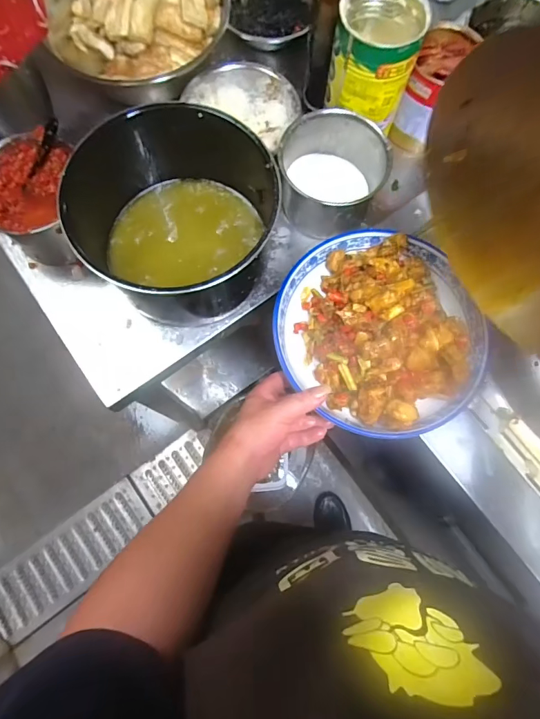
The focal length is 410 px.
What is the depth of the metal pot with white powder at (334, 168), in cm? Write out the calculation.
Edge pixels: (325, 108), (325, 239)
Actual size ≈ 17.2 cm
Apparent size = 239 − 108 = 131 px
Distance from the camera = focal length × actual size ÷ apparent size = 410 × 17.2 ÷ 131 = 53.8 cm
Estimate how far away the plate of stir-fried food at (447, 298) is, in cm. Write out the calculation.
Edge pixels: (272, 334), (488, 334)
Actual size ≈ 25.4 cm
Apparent size = 488 − 272 = 216 px
Distance from the camera = focal length × actual size ÷ apparent size = 410 × 25.4 ÷ 216 = 48.2 cm
